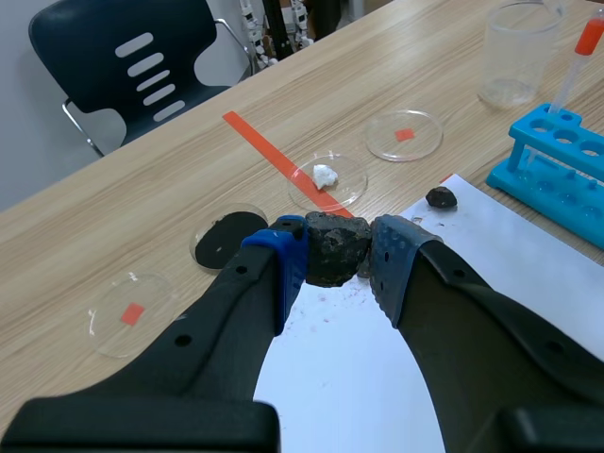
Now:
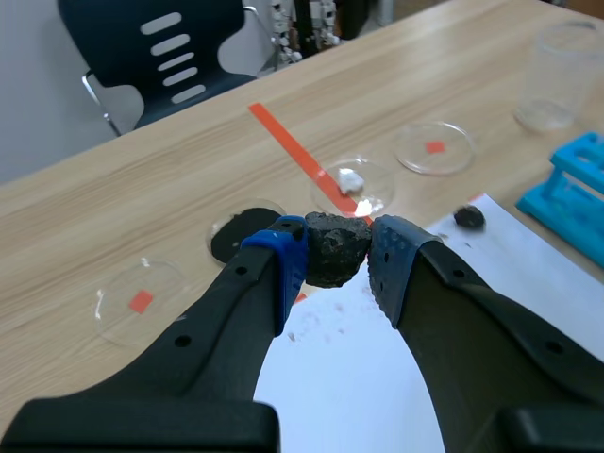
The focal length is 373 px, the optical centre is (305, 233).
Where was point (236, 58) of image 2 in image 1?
[212, 70]
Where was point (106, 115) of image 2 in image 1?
[89, 140]
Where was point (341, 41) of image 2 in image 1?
[314, 42]
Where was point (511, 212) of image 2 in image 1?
[482, 189]
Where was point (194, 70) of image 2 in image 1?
[172, 87]
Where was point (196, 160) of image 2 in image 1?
[176, 173]
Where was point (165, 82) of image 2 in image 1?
[145, 102]
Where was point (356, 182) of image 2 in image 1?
[330, 177]
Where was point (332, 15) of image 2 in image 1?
[304, 18]
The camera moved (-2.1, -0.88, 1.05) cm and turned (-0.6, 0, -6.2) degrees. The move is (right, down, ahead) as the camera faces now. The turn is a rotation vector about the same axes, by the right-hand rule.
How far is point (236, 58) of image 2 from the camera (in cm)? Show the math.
Match in image 1: (212, 70)
Lens distortion: small
Without the rotation = (212, 70) rotated by (0.6, 0, 6.2) degrees = (230, 56)
Shift in x = 230 - 236 = -6 px, too small to triangulate
Depth ~ 181.2 cm
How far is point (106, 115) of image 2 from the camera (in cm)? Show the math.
Match in image 1: (89, 140)
Lens distortion: small
Without the rotation = (89, 140) rotated by (0.6, 0, 6.2) degrees = (100, 113)
Shift in x = 100 - 106 = -6 px, too small to triangulate
Depth ~ 89.4 cm
